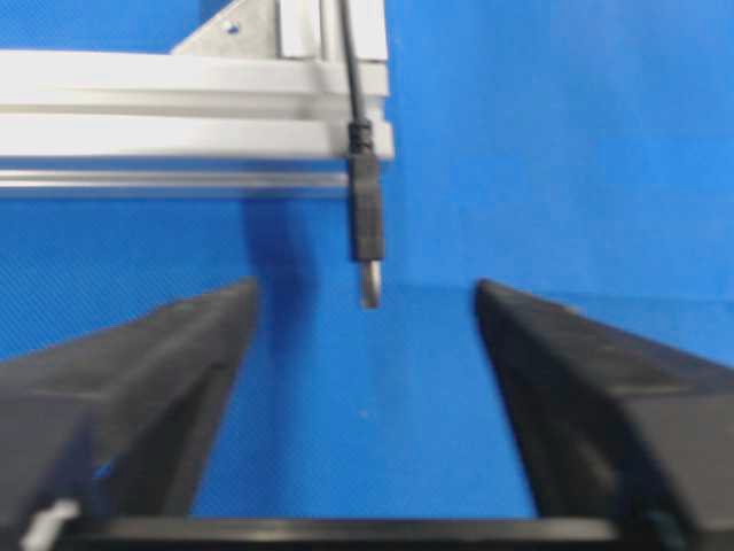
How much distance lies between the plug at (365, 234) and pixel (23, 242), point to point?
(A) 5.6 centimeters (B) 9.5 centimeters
(B)
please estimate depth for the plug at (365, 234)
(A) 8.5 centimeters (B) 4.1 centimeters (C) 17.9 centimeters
(C)
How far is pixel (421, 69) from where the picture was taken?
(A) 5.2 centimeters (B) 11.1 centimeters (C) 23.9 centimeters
(C)
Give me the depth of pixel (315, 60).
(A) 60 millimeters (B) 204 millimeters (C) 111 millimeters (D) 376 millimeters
(B)
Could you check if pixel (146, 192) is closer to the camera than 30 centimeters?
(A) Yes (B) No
(A)
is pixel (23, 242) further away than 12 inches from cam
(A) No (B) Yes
(A)
